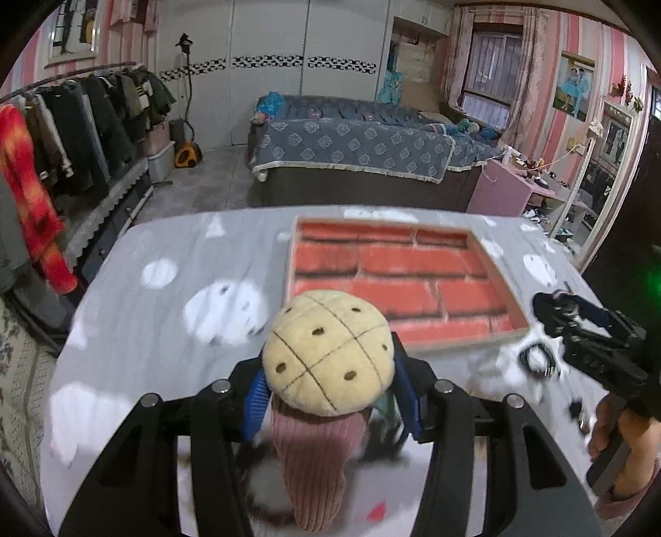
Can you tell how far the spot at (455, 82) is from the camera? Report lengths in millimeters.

2359mm.

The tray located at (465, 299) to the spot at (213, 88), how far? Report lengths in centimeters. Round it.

348cm.

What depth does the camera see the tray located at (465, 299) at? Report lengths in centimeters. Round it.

34cm.

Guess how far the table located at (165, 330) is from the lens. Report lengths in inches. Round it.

10in.

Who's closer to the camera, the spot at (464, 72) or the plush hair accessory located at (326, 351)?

The plush hair accessory located at (326, 351).

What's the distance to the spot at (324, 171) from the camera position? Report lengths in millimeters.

1483mm.

